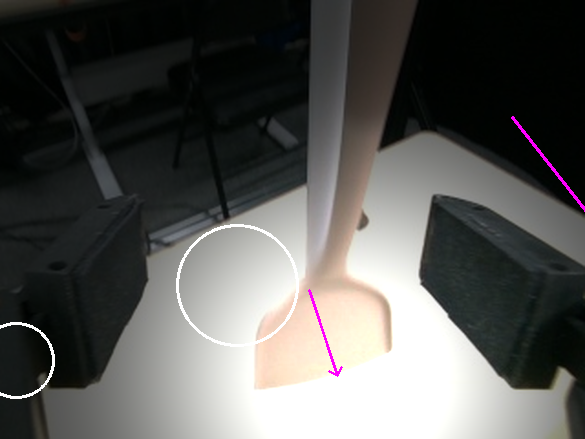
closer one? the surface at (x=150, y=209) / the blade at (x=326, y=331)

The blade at (x=326, y=331)

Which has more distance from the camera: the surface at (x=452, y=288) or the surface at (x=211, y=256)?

The surface at (x=211, y=256)

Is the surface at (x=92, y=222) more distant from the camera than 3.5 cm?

Yes

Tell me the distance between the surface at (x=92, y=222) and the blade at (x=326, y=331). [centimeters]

Approximately 18.0 cm

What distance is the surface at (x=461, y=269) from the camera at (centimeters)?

Approximately 9.7 cm

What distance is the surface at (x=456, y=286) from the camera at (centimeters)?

Approximately 9.9 cm

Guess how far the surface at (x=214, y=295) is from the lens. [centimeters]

Approximately 43.6 cm

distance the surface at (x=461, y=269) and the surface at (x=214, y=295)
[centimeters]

Approximately 36.9 cm

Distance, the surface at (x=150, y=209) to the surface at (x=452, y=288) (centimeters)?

Approximately 146.0 cm

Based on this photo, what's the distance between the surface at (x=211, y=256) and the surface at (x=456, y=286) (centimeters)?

Approximately 40.2 cm

